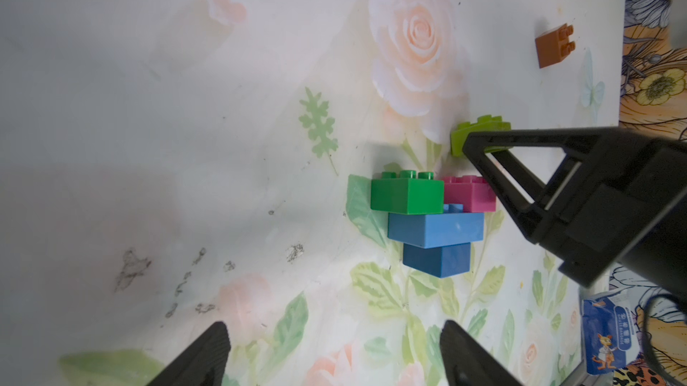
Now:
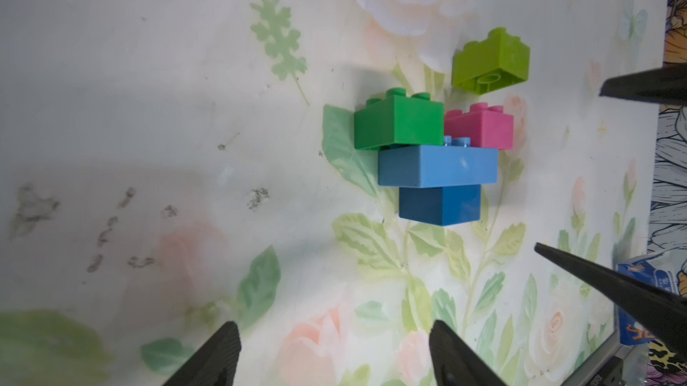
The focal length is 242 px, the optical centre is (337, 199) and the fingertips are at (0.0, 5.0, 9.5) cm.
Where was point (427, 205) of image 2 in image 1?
[429, 260]
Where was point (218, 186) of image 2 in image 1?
[266, 244]
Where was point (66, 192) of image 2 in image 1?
[157, 253]
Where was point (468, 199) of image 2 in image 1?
[461, 255]
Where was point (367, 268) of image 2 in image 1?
[376, 308]
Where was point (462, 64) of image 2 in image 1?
[456, 141]
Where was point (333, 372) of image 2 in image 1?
out of view
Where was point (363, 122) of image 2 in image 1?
[379, 189]
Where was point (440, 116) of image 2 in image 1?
[441, 190]
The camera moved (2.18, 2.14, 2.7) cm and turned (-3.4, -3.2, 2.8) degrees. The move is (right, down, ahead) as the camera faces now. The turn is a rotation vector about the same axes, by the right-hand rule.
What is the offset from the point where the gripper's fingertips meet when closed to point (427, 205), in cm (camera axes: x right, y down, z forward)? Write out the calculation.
Match in image 1: (429, 260)
Lens distortion: small, but non-square pixels can throw off triangulation
Estimated depth ≈ 13.7 cm
Right of the camera = (x − centre x) × depth ÷ focal length = (427 − 337) × 13.7 ÷ 242 = 5.1 cm
Down from the camera = (y − centre y) × depth ÷ focal length = (205 − 199) × 13.7 ÷ 242 = 0.3 cm
From the fingertips = (right, down, depth) − fingertips = (5.1, 0.3, 13.7) − (0.0, 5.0, 9.5) = (5.1, -4.7, 4.2) cm
Is that point where the fingertips would close? no
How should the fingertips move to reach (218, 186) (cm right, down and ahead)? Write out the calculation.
Match in image 1: (266, 244)
Lens distortion: small
Without the rotation = (266, 244) rotated by (3.4, 3.2, -2.8) degrees = (283, 232)
Shift in x = 283 − 218 = 65 px
Pixels from centre = 283 − 337 = -54 px
Depth = (focal length × move right − pixels from centre × move ahead) ÷ shift = (242 × 2.18 − (-54) × 2.7) ÷ 65 = (527.56 − (-145.8)) ÷ 65 = 673.36 ÷ 65 = 10.4 cm
Right of the camera = (x − centre x) × depth ÷ focal length = (218 − 337) × 10.4 ÷ 242 = -5.1 cm
Down from the camera = (y − centre y) × depth ÷ focal length = (186 − 199) × 10.4 ÷ 242 = -0.6 cm
From the fingertips = (right, down, depth) − fingertips = (-5.1, -0.6, 10.4) − (0.0, 5.0, 9.5) = (-5.1, -5.6, 0.9) cm
Is that point where the fingertips would close? no
